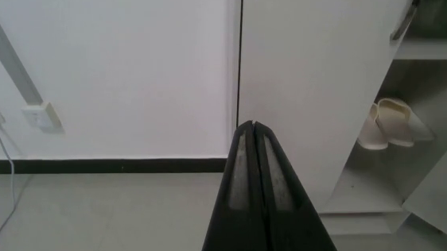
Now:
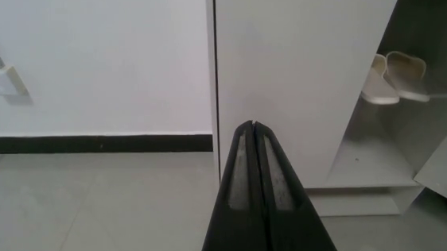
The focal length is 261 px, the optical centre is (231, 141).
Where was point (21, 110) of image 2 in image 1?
[54, 137]
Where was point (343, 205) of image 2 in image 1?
[341, 225]
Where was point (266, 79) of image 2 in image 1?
[279, 135]
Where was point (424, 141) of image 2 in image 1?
[411, 173]
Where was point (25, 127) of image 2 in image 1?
[56, 151]
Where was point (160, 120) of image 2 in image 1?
[177, 146]
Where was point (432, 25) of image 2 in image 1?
[418, 73]
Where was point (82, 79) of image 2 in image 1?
[110, 112]
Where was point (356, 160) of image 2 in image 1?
[352, 186]
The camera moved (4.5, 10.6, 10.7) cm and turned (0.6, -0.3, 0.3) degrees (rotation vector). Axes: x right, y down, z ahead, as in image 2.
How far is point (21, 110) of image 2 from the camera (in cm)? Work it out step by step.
Match in image 1: (54, 137)
Lens distortion: small
Without the rotation = (54, 137) rotated by (-0.6, 0.3, -0.3) degrees = (56, 141)
Parallax in x = 56 - 21 = 35 px
Pixels from centre = 56 - 231 = -175 px
Depth = (focal length * move right - pixels from centre * move ahead) / parallax = (261 * 4.5 - (-175) * 10.7) / 35 = (1174.5 - (-1872.5)) / 35 = 3047 / 35 = 87.1 cm
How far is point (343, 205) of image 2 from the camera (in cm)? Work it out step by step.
Match in image 1: (341, 225)
Lens distortion: small
Without the rotation = (341, 225) rotated by (-0.6, 0.3, -0.3) degrees = (343, 228)
Parallax in y = 228 - 205 = 23 px
Pixels from centre = 228 - 141 = 87 px
Depth = (focal length * move down - pixels from centre * move ahead) / parallax = (261 * 10.6 - 87 * 10.7) / 23 = (2766.6 - 930.9) / 23 = 1835.7 / 23 = 79.8 cm
